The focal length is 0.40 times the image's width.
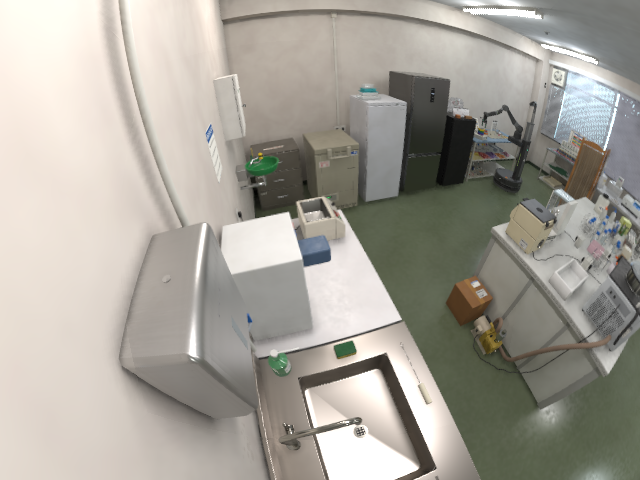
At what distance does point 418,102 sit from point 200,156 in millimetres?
2785

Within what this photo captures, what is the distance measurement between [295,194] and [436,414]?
9.839 ft

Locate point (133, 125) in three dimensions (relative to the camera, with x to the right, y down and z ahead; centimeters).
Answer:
(-37.7, -23.2, 38.2)

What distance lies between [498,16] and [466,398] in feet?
15.45

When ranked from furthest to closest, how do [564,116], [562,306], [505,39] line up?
[564,116] → [505,39] → [562,306]

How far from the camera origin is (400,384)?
95.3 centimetres

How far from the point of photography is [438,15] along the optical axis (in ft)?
7.62

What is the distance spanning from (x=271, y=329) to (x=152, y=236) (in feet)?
2.66

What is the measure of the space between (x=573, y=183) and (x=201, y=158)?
15.482 ft

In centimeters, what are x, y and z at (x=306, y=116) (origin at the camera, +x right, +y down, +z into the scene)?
(-18.5, -169.4, 321.7)

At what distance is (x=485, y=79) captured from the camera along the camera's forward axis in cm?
327.8

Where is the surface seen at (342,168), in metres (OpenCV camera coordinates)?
(0.266, -0.845, 2.928)

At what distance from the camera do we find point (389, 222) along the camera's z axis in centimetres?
308.5

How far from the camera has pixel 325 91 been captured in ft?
9.98

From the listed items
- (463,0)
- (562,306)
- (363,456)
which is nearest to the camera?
(363,456)

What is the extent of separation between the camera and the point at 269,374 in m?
1.03

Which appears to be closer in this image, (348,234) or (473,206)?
(348,234)

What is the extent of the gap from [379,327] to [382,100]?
255.6 cm

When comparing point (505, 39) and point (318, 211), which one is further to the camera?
point (505, 39)

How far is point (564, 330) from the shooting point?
106.4 cm

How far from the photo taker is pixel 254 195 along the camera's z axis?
12.391 ft

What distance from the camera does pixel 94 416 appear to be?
0.15 metres

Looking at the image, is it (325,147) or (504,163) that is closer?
(325,147)
